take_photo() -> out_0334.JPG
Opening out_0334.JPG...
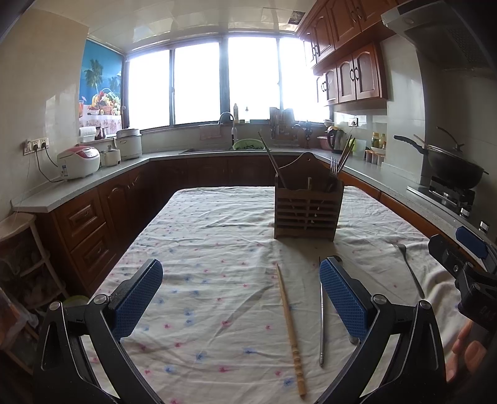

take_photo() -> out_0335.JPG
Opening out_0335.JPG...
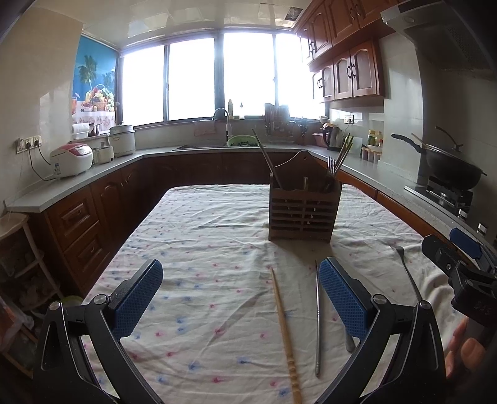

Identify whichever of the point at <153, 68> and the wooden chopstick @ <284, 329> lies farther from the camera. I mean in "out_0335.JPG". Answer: point at <153, 68>
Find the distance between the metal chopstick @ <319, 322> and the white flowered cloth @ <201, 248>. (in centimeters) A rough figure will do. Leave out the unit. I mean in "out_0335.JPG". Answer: 26
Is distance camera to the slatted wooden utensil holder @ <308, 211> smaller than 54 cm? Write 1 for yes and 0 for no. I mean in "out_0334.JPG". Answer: 1
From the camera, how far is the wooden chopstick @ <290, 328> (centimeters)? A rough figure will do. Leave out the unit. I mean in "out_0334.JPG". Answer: 21
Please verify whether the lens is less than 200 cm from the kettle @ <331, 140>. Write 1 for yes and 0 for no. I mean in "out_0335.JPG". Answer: 1
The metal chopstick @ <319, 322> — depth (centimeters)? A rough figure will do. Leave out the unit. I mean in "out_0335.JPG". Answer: 21
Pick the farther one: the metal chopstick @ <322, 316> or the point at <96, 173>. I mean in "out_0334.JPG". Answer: point at <96, 173>
